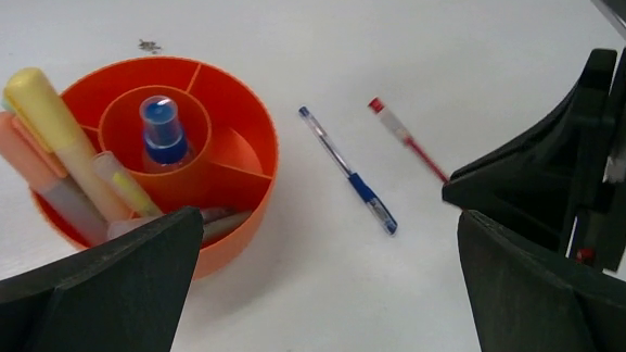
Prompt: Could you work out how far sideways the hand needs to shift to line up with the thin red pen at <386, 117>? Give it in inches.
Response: Right: 2.0 inches

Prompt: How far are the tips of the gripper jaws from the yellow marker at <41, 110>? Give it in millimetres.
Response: 170 millimetres

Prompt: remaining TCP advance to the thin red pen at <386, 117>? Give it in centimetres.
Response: 23.7 centimetres

